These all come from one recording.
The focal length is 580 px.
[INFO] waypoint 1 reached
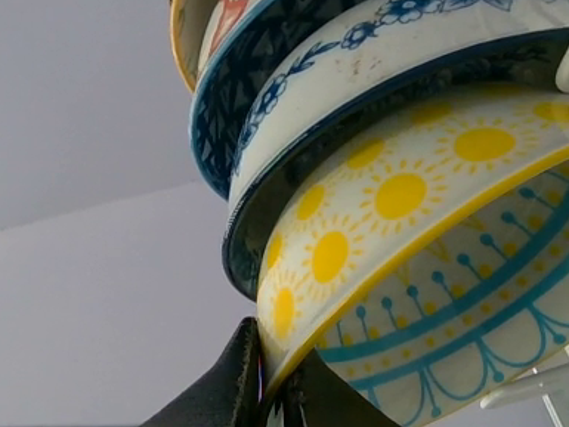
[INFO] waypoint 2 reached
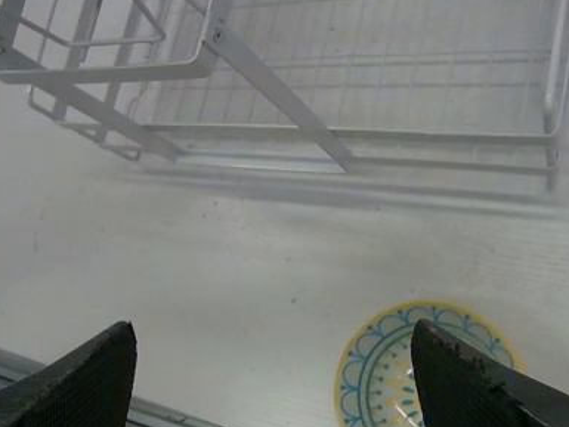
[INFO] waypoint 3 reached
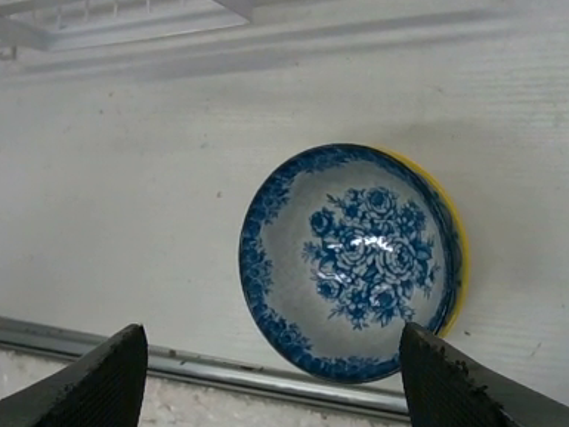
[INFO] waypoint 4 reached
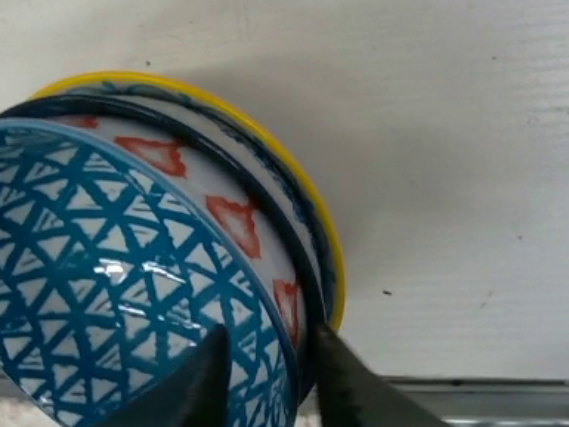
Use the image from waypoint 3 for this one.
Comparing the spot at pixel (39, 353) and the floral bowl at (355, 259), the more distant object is the spot at pixel (39, 353).
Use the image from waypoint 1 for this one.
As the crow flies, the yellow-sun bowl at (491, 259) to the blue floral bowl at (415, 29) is 3.6 inches.
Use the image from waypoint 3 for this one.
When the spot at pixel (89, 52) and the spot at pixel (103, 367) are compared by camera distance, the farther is the spot at pixel (89, 52).
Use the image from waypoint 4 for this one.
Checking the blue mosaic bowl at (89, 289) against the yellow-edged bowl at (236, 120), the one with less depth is the yellow-edged bowl.
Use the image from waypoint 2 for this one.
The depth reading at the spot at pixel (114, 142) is 24.0 inches.
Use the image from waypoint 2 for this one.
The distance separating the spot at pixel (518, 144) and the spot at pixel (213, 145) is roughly 10.5 inches.
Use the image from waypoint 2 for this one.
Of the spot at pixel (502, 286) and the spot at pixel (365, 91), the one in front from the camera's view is the spot at pixel (502, 286).
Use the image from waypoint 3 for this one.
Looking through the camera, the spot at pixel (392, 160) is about 10.6 inches away.
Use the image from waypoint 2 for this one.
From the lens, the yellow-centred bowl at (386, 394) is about 15.5 inches away.
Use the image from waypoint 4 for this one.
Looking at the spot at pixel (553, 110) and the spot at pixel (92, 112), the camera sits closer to the spot at pixel (92, 112).
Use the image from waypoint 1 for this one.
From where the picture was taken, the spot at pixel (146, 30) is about 25.6 inches away.
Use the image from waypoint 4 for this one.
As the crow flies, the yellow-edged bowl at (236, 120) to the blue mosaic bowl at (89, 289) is 3.5 inches.
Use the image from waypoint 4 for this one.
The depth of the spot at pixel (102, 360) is 7.8 inches.
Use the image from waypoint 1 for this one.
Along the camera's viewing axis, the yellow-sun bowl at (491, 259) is 6.9 inches out.
